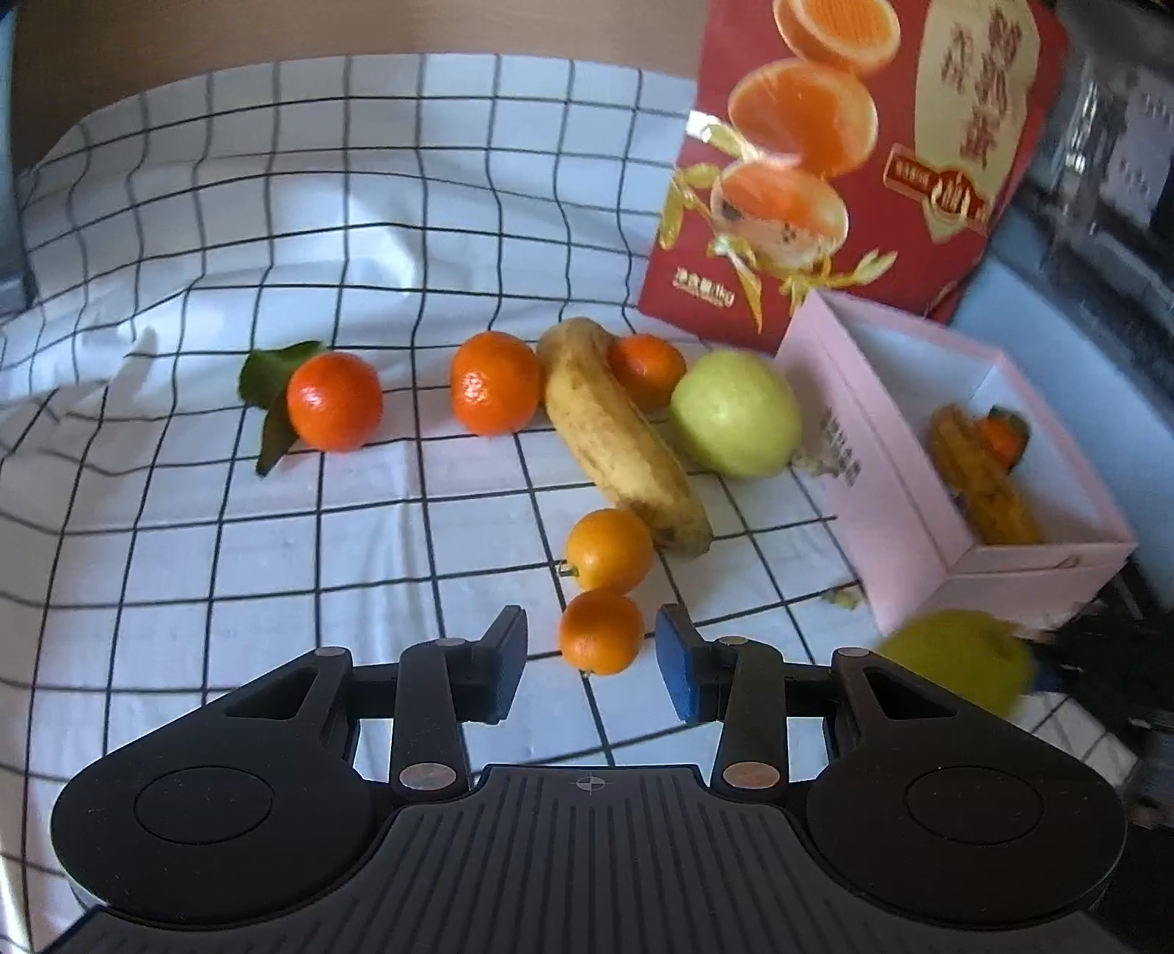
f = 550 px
**Question:** Suppose the picture is drawn on a screen starting at its top row. Which shows up first, the small orange located at (x=602, y=630) or the light green apple?
**Answer:** the light green apple

**Question:** If the robot must leave behind whichever item appears nearer the bottom of the photo, which of the light green apple or the small orange located at (x=602, y=630) does it take?
**Answer:** the light green apple

